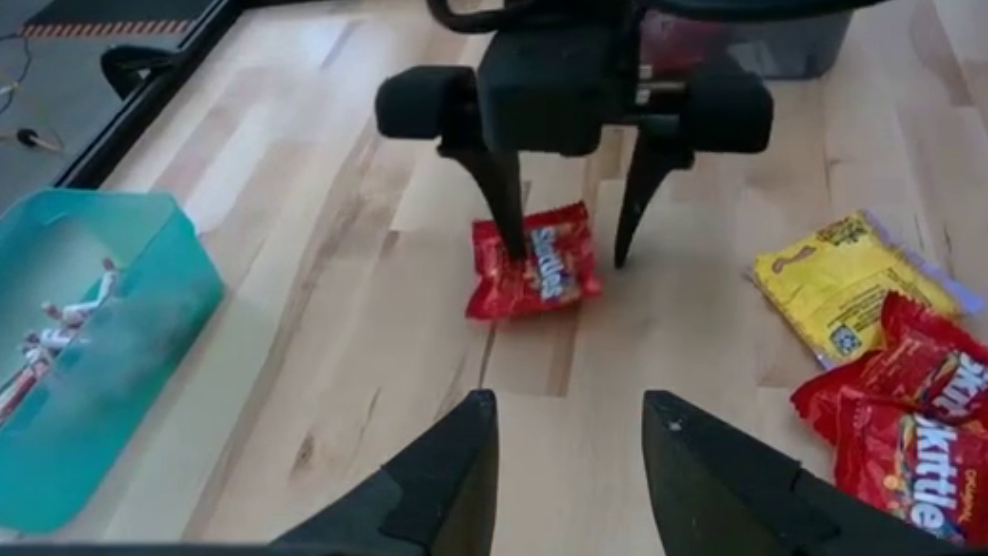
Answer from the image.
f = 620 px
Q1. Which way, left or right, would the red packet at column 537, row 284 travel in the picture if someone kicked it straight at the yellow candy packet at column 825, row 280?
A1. Right.

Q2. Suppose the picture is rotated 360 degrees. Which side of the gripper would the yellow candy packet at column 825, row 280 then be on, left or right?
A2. Right.

